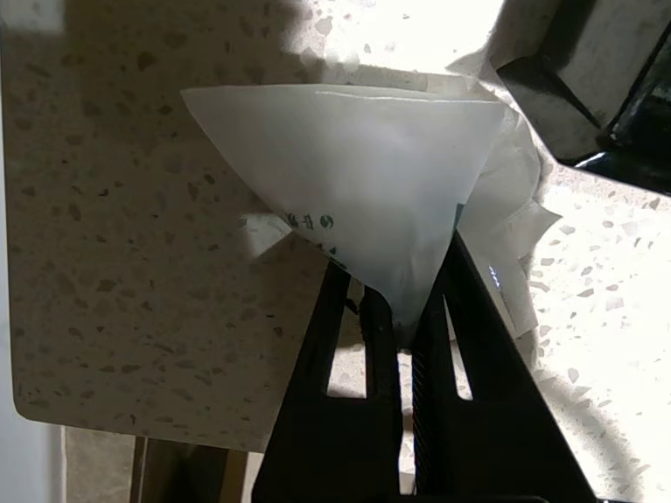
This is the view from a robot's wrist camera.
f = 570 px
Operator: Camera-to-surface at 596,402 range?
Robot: The depth is 17.3 centimetres.
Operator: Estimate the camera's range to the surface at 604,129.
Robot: The depth is 8.3 centimetres.
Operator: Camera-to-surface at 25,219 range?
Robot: The depth is 13.1 centimetres.
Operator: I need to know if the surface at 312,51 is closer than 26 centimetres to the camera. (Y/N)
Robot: Y
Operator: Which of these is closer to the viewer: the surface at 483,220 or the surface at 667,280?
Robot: The surface at 483,220 is closer.
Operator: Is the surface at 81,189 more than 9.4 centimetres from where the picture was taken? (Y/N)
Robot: Y
